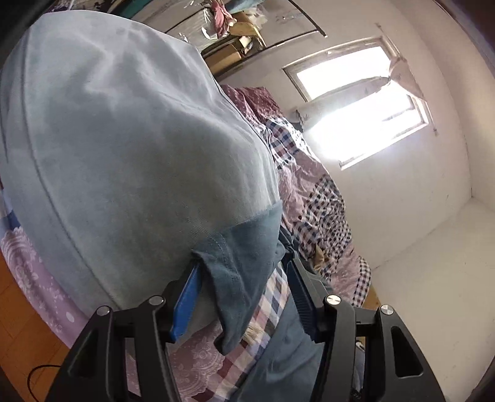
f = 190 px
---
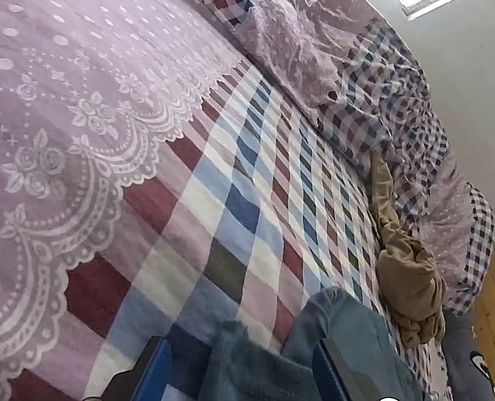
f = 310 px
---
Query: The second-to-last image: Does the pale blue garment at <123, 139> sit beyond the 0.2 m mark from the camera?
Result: no
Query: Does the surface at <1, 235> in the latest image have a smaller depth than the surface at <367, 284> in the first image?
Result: yes
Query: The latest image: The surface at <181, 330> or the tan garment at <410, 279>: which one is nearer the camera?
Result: the surface at <181, 330>
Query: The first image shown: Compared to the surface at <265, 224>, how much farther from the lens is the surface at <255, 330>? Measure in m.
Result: about 0.067 m
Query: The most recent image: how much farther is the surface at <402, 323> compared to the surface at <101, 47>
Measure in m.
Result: about 0.256 m
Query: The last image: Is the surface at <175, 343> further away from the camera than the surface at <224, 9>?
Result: no
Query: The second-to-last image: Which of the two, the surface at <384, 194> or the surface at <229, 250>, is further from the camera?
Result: the surface at <384, 194>
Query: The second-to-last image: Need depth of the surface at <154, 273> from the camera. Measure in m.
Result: about 0.098 m
